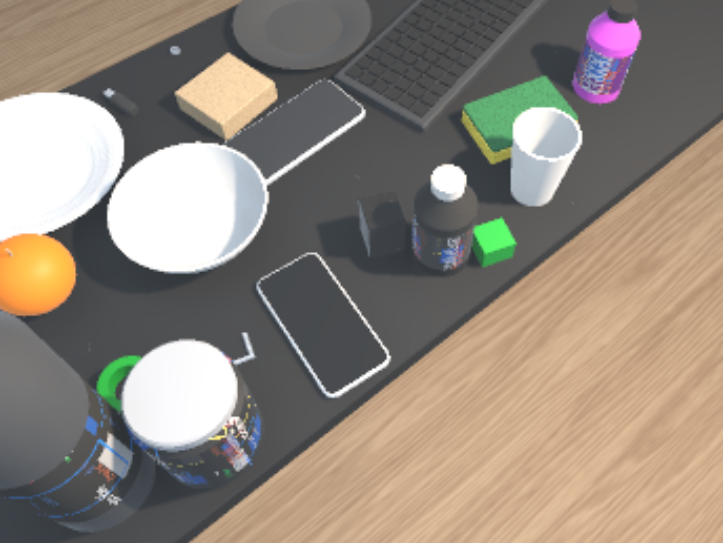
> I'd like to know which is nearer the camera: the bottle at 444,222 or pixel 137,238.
Checking the bottle at 444,222 against pixel 137,238, the one with less depth is the bottle at 444,222.
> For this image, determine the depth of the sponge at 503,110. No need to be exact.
The sponge at 503,110 lies at roughly 31 inches from the camera.
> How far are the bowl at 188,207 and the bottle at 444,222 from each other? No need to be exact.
The vector from the bowl at 188,207 to the bottle at 444,222 has a length of 11 inches.
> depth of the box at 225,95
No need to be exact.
The camera is separated from the box at 225,95 by 32 inches.
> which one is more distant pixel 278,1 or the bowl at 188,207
Between pixel 278,1 and the bowl at 188,207, the more distant from the lens is pixel 278,1.
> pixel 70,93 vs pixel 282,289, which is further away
Between pixel 70,93 and pixel 282,289, the object deeper in the scene is pixel 70,93.
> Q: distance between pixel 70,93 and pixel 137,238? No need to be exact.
Measured in 3D, the distance from pixel 70,93 to pixel 137,238 is 9 inches.
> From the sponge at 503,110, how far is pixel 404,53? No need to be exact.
The segment joining the sponge at 503,110 and pixel 404,53 has a length of 6 inches.
